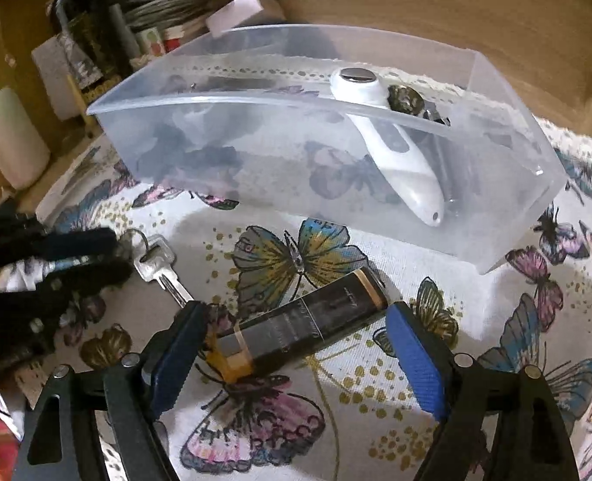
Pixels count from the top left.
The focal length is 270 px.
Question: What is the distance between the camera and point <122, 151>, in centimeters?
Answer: 15.2

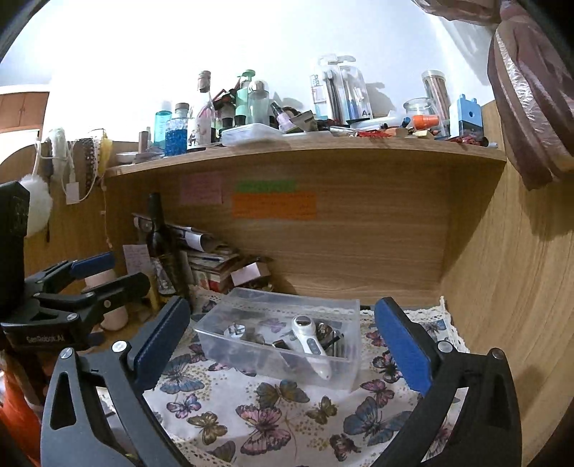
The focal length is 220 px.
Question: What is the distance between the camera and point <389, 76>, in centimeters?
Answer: 37.0

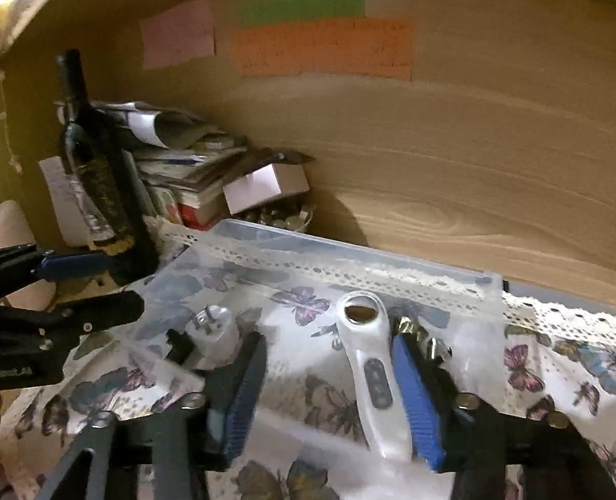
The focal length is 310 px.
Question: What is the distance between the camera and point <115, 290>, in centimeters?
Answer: 34.3

